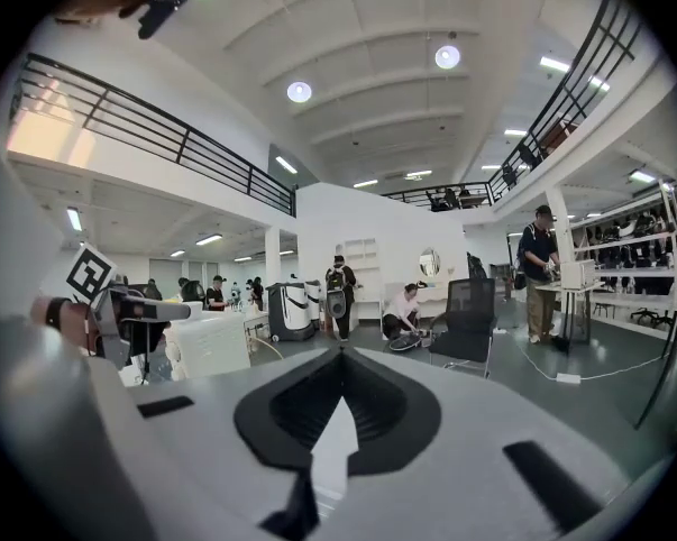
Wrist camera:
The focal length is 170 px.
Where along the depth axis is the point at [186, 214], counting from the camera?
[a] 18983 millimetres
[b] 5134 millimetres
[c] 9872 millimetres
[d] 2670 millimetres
[d]
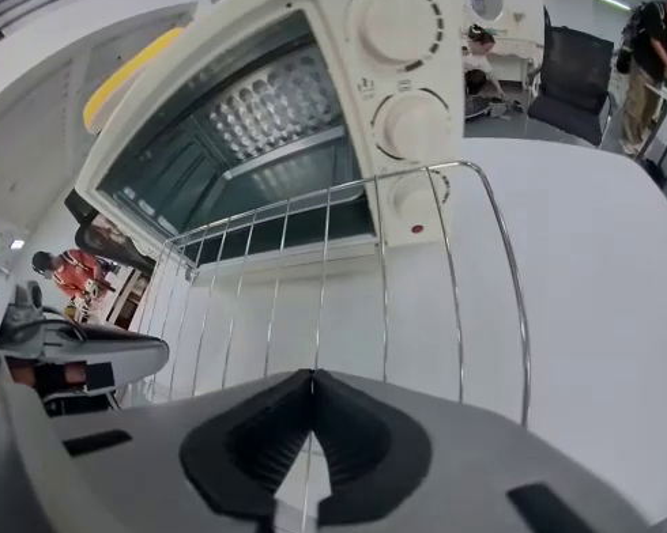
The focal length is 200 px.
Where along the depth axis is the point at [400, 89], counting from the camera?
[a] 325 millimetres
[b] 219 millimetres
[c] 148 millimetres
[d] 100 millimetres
[d]
